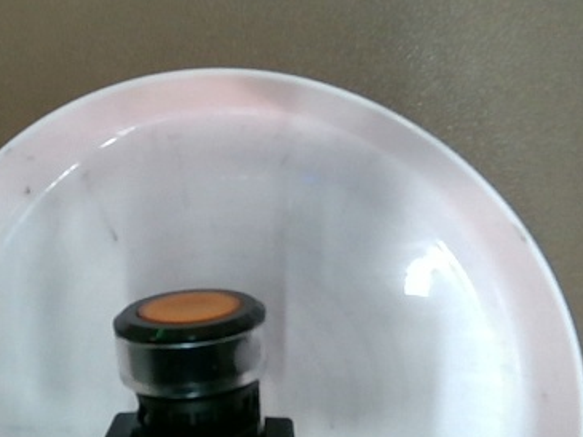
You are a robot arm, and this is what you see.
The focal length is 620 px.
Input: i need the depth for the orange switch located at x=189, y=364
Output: 13.4 cm
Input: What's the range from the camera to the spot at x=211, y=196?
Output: 17.1 cm
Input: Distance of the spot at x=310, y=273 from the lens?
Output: 17.3 cm
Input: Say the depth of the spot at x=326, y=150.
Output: 16.6 cm
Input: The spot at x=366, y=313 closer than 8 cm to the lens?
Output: no
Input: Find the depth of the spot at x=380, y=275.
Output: 17.1 cm
